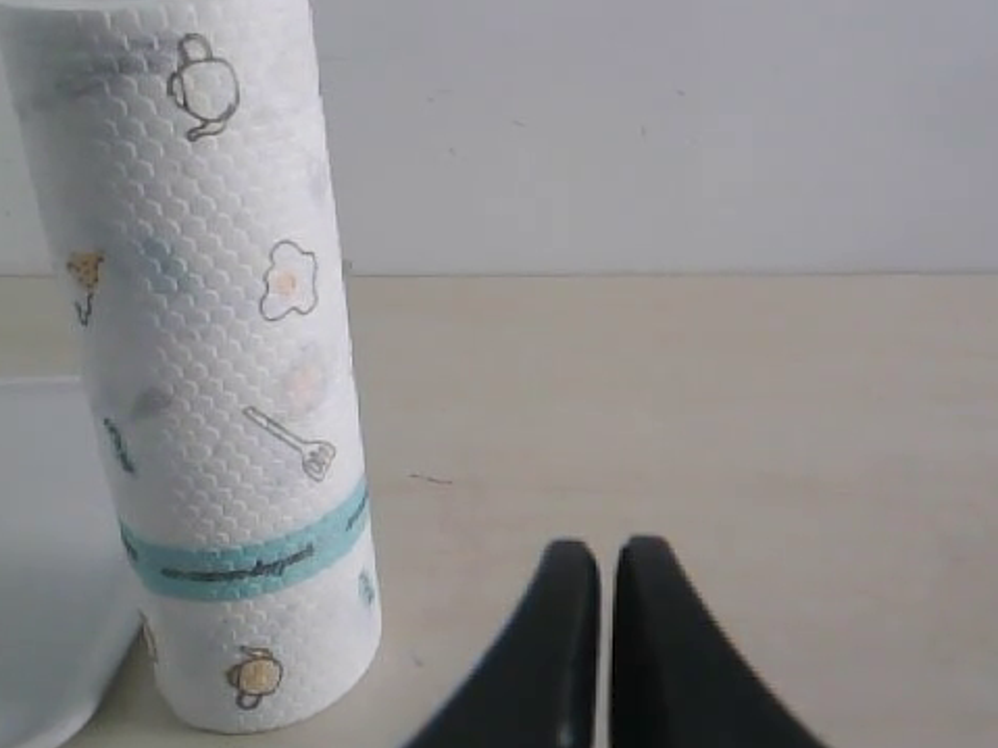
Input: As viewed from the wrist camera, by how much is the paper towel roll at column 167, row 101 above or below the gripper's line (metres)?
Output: up: 0.036
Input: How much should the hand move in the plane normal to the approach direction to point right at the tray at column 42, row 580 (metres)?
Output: left: 0.238 / down: 0.177
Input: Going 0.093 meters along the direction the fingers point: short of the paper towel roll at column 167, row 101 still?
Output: yes
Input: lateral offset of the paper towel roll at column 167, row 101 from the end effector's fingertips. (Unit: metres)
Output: left: 0.114
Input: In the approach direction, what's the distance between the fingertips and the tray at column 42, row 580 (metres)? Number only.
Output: 0.275
